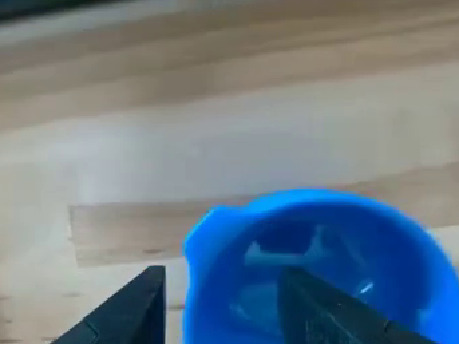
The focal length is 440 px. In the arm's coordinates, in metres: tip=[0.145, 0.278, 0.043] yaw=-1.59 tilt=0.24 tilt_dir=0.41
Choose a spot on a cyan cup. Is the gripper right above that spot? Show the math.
Cyan cup: at (328, 232)
Where the gripper would land: (228, 271)
Offset right in the picture: about 0.030 m
Offset up in the picture: about 0.010 m
Picture right, in the arm's axes = (cos(yaw), sin(yaw)) = (cos(-1.59), sin(-1.59)) = (-0.019, -1.000)
Picture up, in the arm's axes = (-sin(yaw), cos(yaw)) = (1.000, -0.019)
Move = offset right * picture right + offset up * picture up = 0.030 * (-0.019, -1.000) + 0.010 * (1.000, -0.019) = (0.009, -0.030) m
Target = tip + move = (0.145, 0.278) + (0.009, -0.030) = (0.154, 0.248) m
Distance to move = sqrt(0.009^2 + (-0.030)^2) = 0.031 m
Lined up (within 0.02 m)? 0.031 >= 0.02, so no
